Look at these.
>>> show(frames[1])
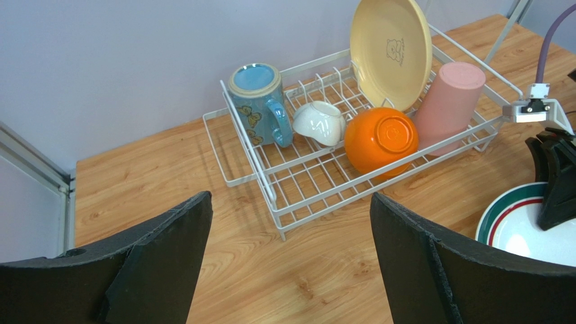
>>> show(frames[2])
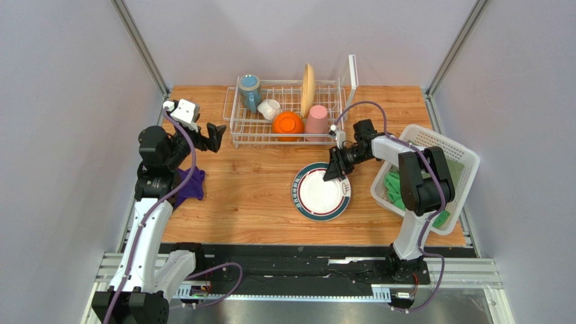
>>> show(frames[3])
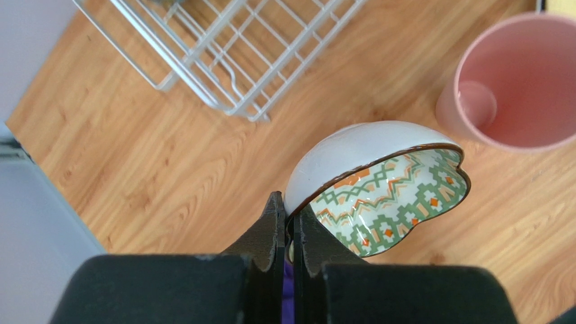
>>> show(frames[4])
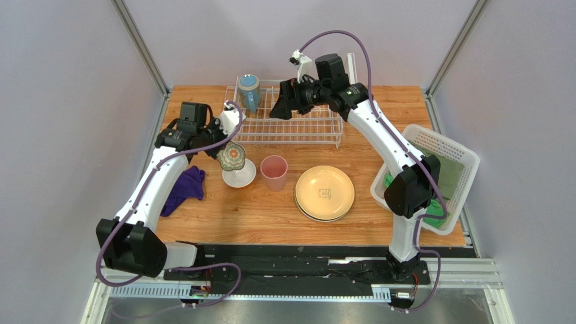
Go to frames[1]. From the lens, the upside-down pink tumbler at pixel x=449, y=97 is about 40.2 cm away.
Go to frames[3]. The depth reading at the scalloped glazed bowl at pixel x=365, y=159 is 11.0 cm.
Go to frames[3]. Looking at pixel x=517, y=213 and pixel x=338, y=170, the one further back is pixel x=517, y=213.
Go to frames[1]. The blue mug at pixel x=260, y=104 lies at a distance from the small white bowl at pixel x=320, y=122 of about 9.7 cm.
